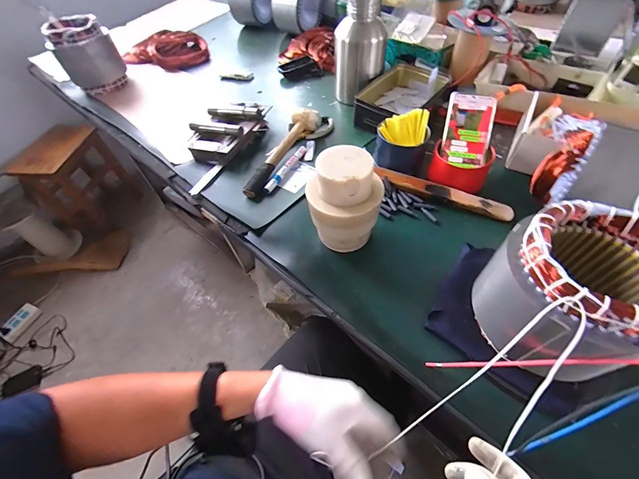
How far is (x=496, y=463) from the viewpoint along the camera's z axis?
287 mm

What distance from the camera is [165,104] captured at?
1022mm

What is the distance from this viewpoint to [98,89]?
895 millimetres

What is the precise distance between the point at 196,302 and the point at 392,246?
3.530ft

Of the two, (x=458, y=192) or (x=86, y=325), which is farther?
(x=86, y=325)

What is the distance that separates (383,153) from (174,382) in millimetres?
513

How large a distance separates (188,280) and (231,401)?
1210mm

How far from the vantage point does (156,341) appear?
47.62 inches

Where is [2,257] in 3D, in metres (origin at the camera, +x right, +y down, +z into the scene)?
(-1.631, 0.092, 1.551)

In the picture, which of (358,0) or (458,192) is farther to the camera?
(358,0)

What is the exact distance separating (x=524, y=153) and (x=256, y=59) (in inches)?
34.15

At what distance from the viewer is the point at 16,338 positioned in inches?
51.34

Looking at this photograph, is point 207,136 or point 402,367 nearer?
point 402,367

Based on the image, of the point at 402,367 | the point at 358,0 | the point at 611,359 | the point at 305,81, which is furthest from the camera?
the point at 305,81

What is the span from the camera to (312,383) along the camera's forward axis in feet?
1.093

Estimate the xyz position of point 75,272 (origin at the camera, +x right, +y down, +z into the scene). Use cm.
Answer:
(-118.1, 16.0, 146.2)

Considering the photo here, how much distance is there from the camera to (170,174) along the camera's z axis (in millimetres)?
657

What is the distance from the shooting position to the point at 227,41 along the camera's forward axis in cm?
110.7

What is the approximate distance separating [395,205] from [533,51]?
2.155 ft

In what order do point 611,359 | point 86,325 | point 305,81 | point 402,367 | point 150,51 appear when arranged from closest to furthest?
point 611,359
point 402,367
point 305,81
point 150,51
point 86,325

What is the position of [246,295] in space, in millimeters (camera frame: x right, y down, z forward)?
(-319, 245, 1317)

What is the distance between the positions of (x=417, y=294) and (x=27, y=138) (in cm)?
176.5

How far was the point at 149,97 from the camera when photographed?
97.9 centimetres
